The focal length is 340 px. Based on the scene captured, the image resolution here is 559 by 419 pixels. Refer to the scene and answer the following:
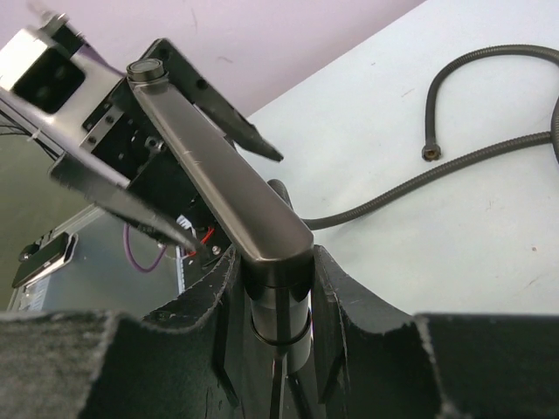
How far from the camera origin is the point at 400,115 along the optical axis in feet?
1.80

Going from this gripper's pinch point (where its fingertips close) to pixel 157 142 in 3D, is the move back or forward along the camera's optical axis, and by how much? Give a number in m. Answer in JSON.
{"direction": "forward", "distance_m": 0.133}

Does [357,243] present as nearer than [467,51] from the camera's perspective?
Yes

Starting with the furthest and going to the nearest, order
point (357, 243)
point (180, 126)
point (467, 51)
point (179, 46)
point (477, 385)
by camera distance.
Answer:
point (179, 46) → point (467, 51) → point (357, 243) → point (180, 126) → point (477, 385)

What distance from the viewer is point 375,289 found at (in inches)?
15.45

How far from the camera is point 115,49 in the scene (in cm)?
68.1

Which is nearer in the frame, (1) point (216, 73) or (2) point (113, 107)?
(2) point (113, 107)

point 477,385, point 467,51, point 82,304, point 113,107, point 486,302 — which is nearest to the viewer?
point 477,385

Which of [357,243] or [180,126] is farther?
[357,243]

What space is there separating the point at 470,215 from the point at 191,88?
330 mm

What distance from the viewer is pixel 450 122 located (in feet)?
1.61

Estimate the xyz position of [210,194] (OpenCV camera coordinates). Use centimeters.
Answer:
(-3.0, -0.7, 14.2)

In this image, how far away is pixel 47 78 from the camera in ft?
0.74

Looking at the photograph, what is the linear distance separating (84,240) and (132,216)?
64.6 cm

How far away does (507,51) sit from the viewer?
1.692ft

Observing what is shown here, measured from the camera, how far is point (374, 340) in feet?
0.14

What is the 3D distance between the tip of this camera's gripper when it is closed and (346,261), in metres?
0.30

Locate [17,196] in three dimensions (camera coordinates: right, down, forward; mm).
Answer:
(-832, -47, 1058)

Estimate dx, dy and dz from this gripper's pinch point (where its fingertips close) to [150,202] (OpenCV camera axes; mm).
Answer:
(-108, -24, 130)

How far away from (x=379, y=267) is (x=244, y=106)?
1.865ft

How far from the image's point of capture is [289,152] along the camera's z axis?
628 millimetres

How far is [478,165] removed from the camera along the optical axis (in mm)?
427

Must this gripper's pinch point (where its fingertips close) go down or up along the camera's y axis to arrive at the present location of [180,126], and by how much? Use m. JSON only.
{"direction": "up", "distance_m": 0.060}

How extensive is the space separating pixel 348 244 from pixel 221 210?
1.087 ft

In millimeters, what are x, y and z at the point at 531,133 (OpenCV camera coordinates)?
(308, -98, 419)

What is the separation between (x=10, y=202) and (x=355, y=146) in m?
1.10

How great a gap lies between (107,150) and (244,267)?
199 millimetres
